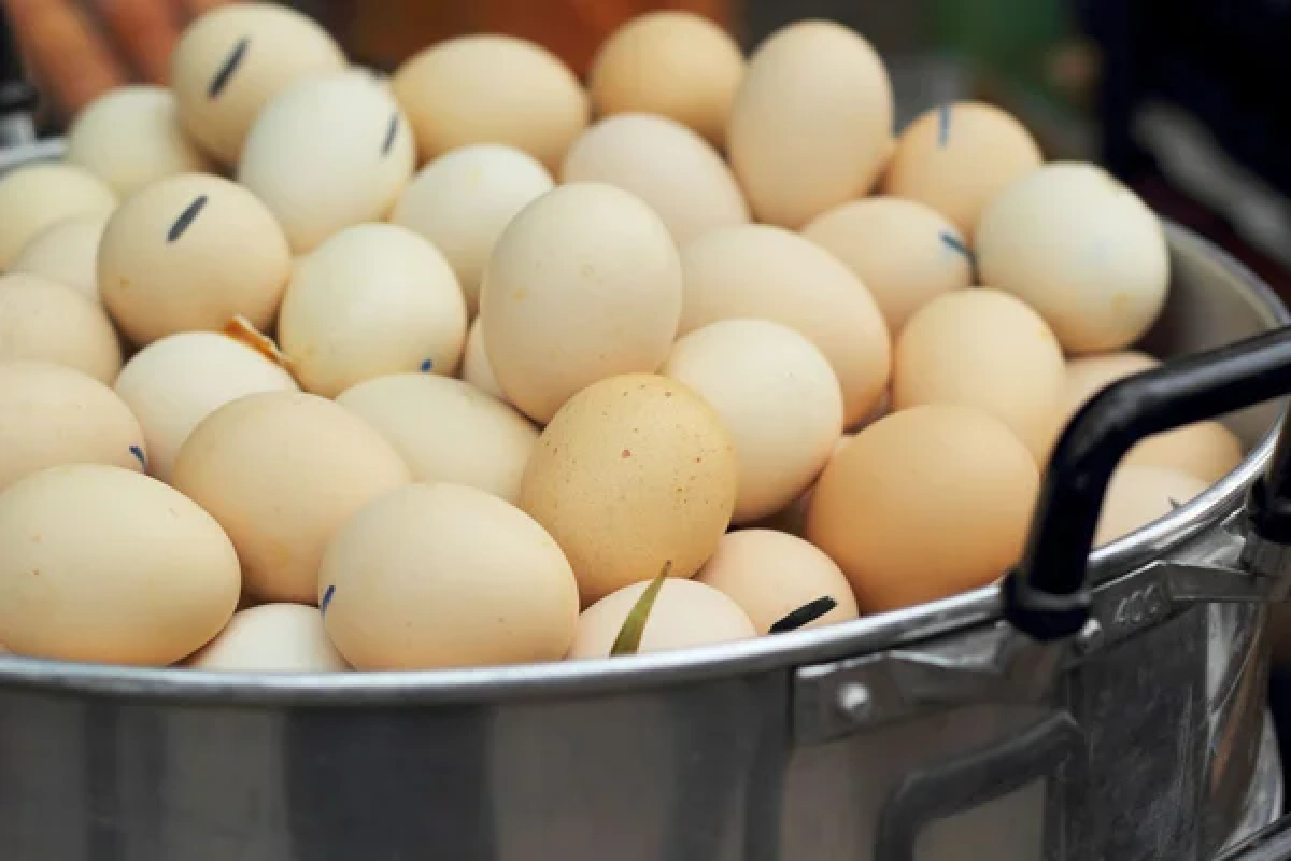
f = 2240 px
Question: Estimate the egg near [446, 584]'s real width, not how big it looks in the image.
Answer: 3.9 cm

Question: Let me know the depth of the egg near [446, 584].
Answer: 47.2 cm

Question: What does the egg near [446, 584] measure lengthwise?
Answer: 5.5 cm

